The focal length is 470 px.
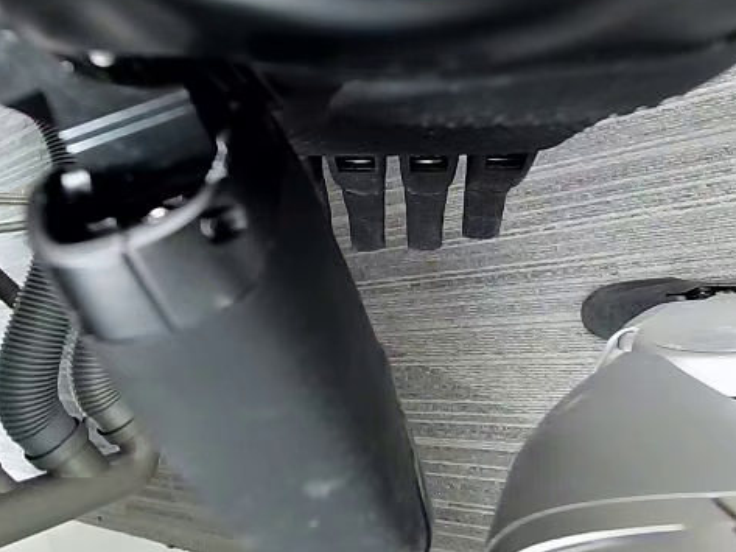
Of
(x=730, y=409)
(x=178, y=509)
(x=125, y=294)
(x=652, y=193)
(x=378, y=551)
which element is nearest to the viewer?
(x=125, y=294)

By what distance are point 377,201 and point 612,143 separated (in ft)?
1.593

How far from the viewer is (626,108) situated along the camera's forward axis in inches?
2.51

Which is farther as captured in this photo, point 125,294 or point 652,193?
point 652,193

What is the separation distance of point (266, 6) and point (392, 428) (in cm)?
5.8

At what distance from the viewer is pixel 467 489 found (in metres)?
0.624

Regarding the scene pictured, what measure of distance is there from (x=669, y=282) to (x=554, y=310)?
0.414ft

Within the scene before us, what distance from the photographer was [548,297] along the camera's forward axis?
567 mm

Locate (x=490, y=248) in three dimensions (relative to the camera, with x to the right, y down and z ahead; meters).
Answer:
(0.158, -0.035, 0.597)

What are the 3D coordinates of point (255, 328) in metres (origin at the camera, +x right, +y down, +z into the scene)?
(-0.012, 0.006, 0.050)

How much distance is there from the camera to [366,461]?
6.6 cm

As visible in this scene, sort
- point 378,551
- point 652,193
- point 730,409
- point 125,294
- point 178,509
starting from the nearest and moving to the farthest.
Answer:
point 125,294, point 378,551, point 730,409, point 652,193, point 178,509

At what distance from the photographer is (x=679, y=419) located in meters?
0.115

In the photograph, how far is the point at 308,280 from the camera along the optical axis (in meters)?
0.055

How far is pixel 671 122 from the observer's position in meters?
0.504

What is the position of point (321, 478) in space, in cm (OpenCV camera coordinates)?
(-0.6, 2.7, 6.3)

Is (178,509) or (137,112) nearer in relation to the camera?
(137,112)

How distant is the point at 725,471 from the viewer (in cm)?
8.8

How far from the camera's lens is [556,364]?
565 mm

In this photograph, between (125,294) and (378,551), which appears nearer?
(125,294)

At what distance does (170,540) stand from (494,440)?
2.044 feet

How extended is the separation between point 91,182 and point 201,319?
0.78 inches
